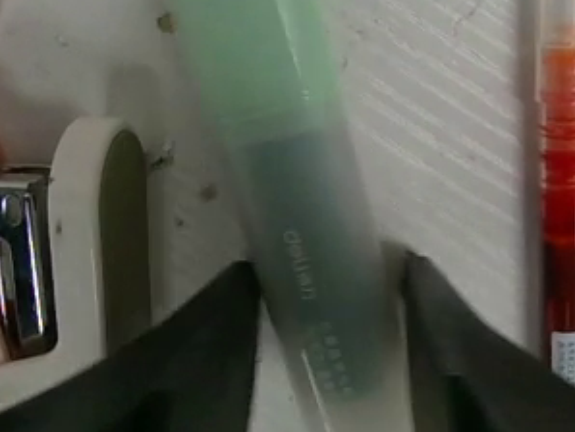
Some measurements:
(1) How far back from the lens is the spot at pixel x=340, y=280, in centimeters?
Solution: 14.2 cm
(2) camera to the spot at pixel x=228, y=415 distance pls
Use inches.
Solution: 4.6 in
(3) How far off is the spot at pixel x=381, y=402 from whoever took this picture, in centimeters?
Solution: 15.5 cm
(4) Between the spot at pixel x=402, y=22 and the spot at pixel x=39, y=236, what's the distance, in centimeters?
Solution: 7.3 cm
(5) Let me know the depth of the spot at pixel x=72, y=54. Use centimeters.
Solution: 14.2 cm
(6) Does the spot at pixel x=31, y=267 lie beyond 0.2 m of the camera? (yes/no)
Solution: No
